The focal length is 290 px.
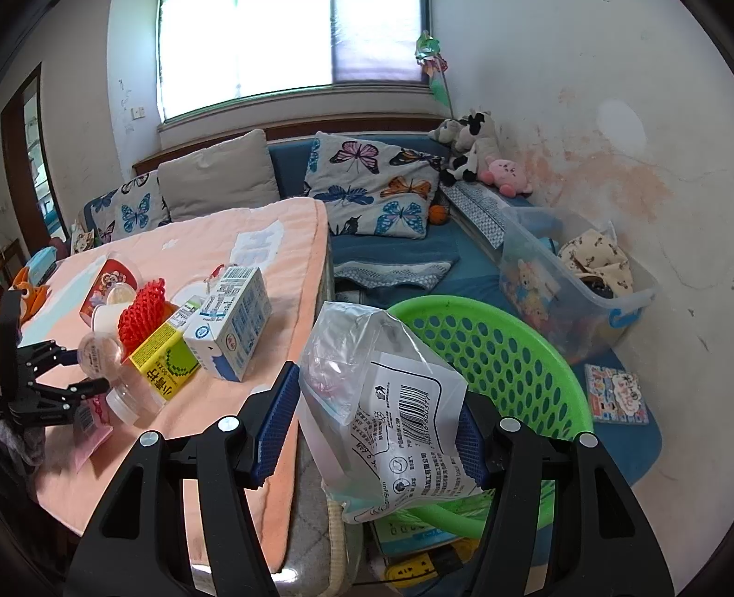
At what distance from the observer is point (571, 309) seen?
0.51 metres

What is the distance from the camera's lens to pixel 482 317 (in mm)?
337

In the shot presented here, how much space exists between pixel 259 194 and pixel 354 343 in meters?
1.24

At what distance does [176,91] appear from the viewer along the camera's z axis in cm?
137.2

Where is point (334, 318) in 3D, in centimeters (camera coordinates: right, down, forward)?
(-1.4, 0.9, 12.4)

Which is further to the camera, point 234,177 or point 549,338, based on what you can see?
point 234,177

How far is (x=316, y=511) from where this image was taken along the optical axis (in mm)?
172

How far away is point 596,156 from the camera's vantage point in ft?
1.87

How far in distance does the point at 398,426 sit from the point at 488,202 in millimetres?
1062

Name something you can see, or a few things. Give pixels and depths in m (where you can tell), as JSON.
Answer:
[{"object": "clear storage bin", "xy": [575, 293]}, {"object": "clear plastic bag", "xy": [380, 390]}, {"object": "green basket", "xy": [506, 358], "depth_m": 0.341}, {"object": "picture book", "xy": [617, 395]}]

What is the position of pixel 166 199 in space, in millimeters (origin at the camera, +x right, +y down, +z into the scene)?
(-1006, -491, 1112)

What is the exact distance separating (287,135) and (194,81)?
110.9 centimetres

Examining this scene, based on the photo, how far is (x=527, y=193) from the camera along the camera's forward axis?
95.7cm

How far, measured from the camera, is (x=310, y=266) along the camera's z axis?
41.6cm

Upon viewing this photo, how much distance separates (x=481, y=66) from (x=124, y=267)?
5.278 ft

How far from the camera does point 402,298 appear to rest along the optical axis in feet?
2.64

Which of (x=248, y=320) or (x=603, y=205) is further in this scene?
(x=603, y=205)
